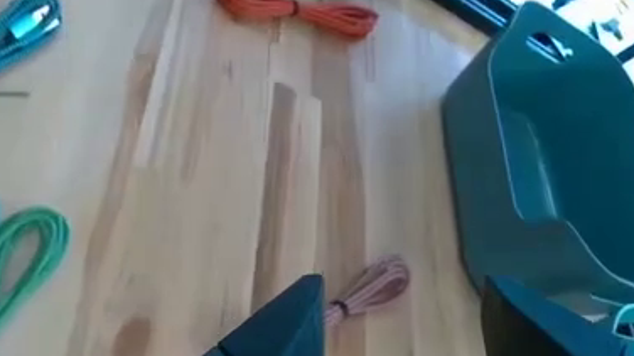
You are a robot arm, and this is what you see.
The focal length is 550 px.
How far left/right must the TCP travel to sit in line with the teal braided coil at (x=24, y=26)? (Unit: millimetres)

About 202 millimetres to the left, I think.

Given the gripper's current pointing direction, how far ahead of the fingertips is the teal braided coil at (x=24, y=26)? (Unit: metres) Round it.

It's 0.23 metres.

